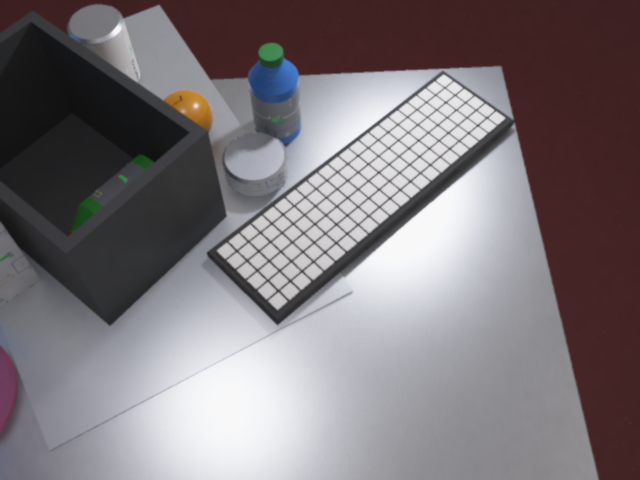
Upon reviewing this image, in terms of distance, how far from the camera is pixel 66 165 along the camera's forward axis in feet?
3.300

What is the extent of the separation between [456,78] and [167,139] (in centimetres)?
44.4

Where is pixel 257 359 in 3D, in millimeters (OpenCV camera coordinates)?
(-72, 137, 863)

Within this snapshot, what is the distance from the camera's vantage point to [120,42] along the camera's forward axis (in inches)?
39.46

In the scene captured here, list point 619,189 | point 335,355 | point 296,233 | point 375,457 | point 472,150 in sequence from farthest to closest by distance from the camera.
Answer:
point 619,189
point 472,150
point 296,233
point 335,355
point 375,457

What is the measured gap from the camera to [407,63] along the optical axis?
1946mm

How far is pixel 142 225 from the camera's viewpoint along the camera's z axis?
0.820 meters

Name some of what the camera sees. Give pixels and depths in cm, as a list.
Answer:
- keyboard (357, 195): 95.6 cm
- bottle (275, 94): 94.1 cm

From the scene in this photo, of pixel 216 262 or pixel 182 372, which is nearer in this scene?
pixel 182 372

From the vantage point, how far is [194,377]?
853 millimetres

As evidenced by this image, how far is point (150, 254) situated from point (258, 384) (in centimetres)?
19.4

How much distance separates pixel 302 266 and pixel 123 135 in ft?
0.969

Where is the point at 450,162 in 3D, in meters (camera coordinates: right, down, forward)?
(0.170, -0.101, 0.981)

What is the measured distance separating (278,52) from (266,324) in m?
0.332

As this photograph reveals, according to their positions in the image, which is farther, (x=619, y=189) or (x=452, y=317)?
(x=619, y=189)

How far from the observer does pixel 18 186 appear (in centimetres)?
98.9

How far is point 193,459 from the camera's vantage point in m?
0.805

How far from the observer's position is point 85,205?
899 mm
